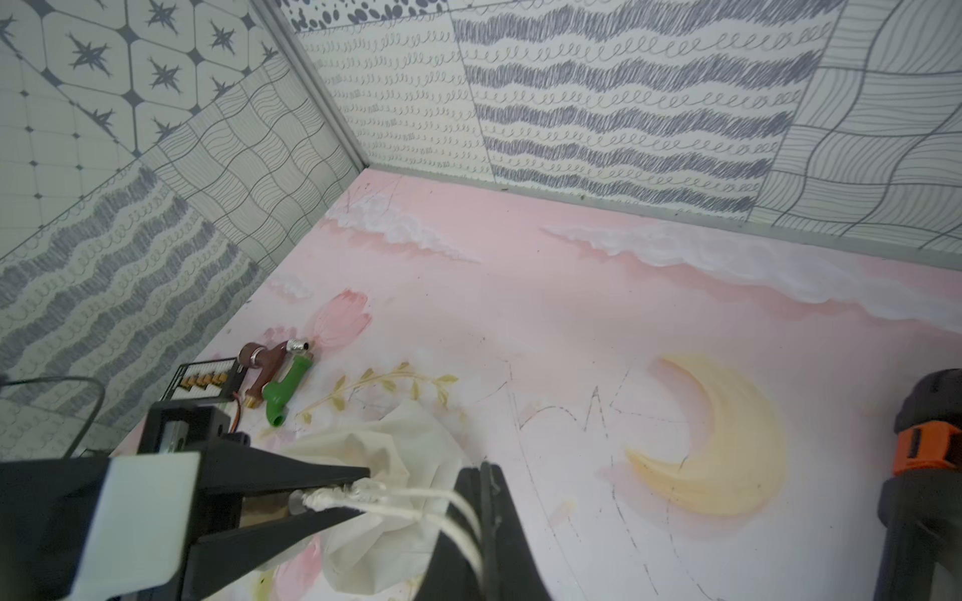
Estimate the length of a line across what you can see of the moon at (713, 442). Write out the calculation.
True size ≈ 14.4 cm
Edges: (687, 509), (740, 374)
Size in pixels = sqrt((740 - 687)^2 + (509 - 374)^2) = 145 px
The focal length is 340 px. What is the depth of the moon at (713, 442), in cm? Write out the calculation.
Distance = focal length * true size / size in pixels = 340 * 14.4 / 145 = 33.8 cm
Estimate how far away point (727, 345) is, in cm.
38.1
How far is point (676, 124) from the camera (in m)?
0.425
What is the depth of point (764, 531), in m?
0.293
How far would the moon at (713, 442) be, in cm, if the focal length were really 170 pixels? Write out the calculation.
Distance = focal length * true size / size in pixels = 170 * 14.4 / 145 = 16.9 cm
